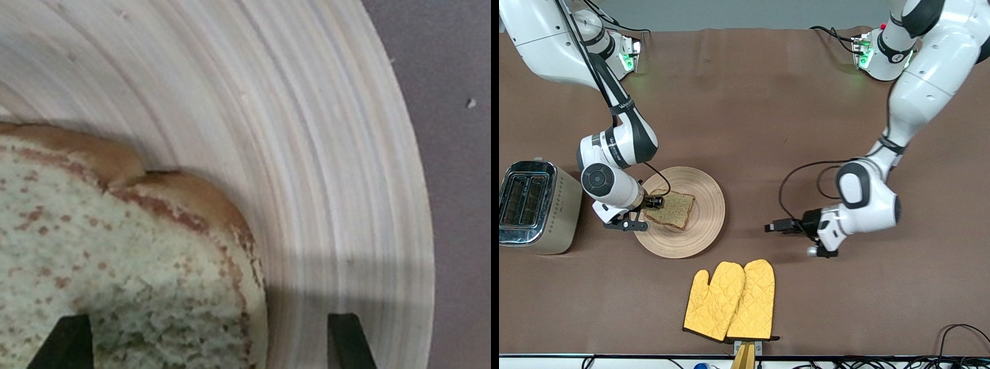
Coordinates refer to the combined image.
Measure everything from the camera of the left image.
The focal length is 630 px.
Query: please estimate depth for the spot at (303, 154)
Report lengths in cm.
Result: 15.1
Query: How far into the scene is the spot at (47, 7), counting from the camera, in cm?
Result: 14.6
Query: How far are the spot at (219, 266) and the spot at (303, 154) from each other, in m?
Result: 0.033
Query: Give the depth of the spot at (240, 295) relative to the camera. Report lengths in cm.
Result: 15.5
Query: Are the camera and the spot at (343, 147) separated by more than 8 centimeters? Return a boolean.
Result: True
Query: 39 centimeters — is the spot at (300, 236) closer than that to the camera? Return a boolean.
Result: True
